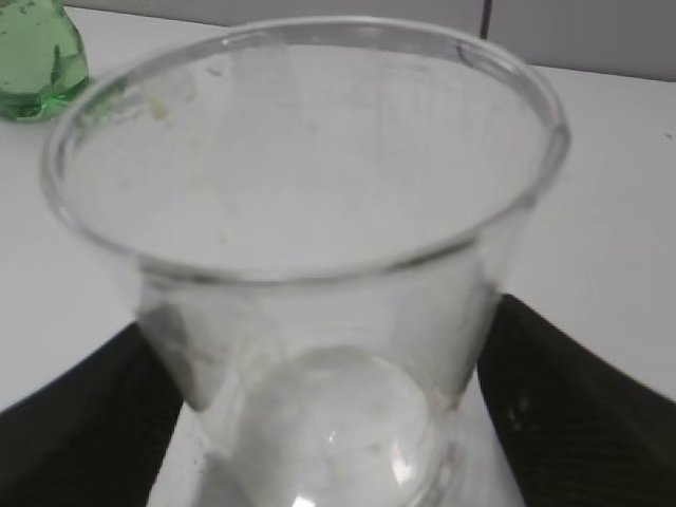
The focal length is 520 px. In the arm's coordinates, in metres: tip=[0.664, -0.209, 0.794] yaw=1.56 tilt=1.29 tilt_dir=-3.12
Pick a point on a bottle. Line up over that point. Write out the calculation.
Bottle: pixel (43, 60)
Spot straight below the gripper: (343, 406)
Error right in the image ≈ -0.146 m
Error up in the image ≈ 0.188 m
Image right, in the arm's axes = (cos(yaw), sin(yaw)) = (cos(1.56), sin(1.56)) = (0.011, 1.000)
Image up, in the arm's axes = (-sin(yaw), cos(yaw)) = (-1.000, 0.011)
Move = error right * image right + error up * image up = -0.146 * (0.011, 1.000) + 0.188 * (-1.000, 0.011) = (-0.190, -0.144) m
New position = tip + move = (0.664, -0.209) + (-0.190, -0.144) = (0.474, -0.353) m
Length of the move = sqrt((-0.190)^2 + (-0.144)^2) = 0.238 m
Lined up to begin with (within 0.02 m)? 0.238 >= 0.02, so no
